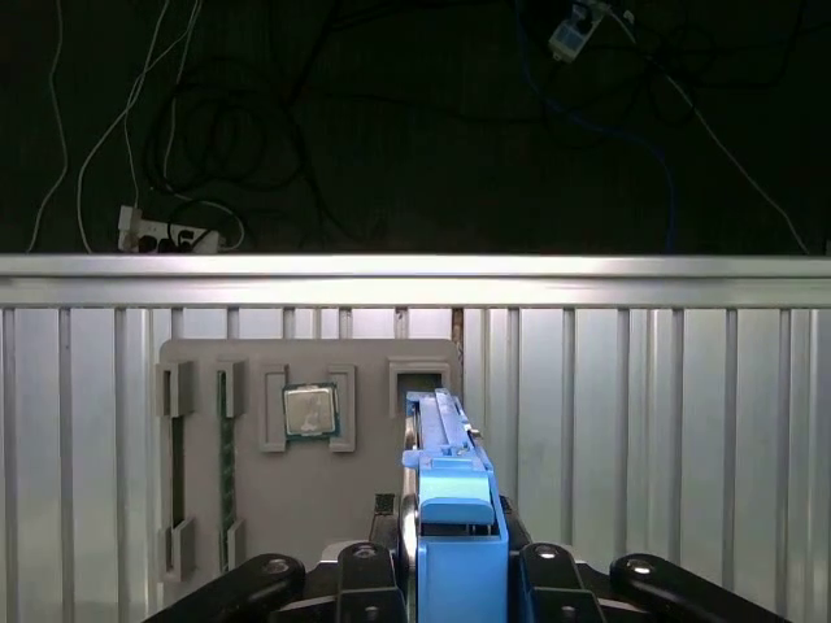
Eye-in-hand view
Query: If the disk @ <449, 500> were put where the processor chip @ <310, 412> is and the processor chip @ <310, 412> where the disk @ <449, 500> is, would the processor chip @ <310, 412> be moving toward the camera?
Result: yes
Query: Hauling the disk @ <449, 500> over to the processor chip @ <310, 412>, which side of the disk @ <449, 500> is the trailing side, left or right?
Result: right
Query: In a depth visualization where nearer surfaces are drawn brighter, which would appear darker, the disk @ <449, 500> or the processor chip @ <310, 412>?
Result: the processor chip
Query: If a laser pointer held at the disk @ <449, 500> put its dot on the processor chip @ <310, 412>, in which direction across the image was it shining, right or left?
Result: left
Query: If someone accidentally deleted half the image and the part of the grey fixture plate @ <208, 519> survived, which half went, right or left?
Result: right
